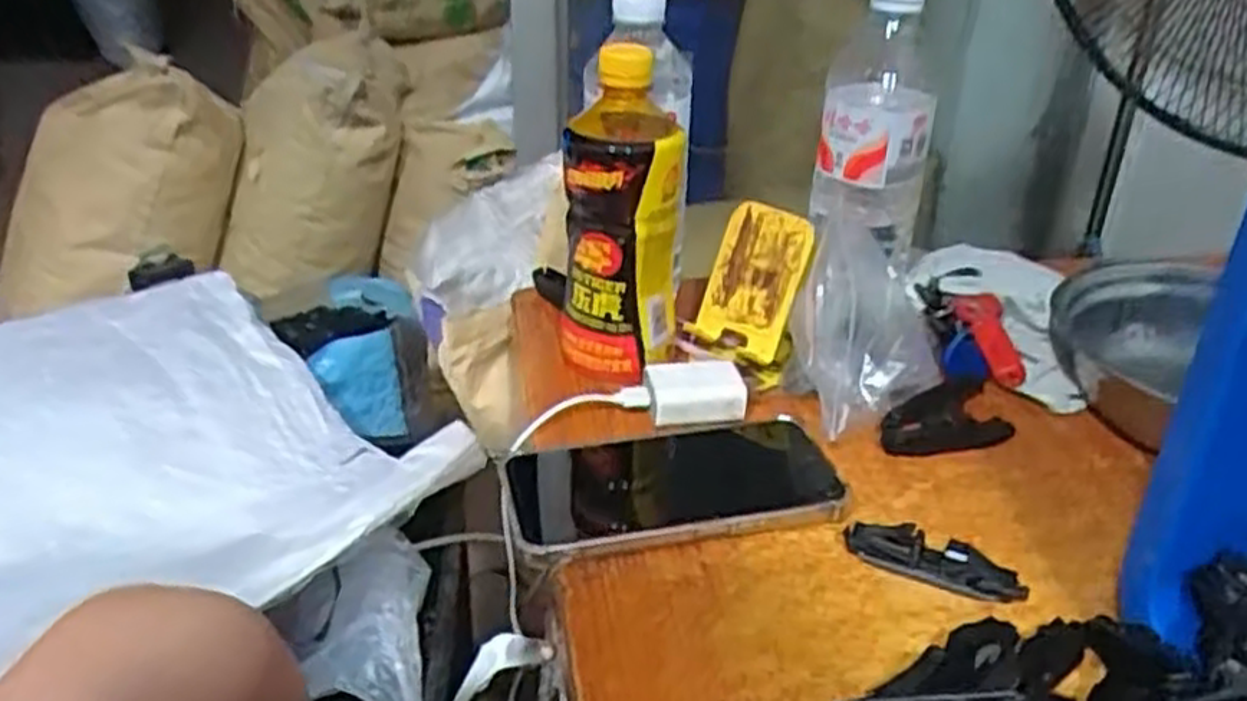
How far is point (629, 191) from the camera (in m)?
0.55
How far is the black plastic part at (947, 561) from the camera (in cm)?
45.5
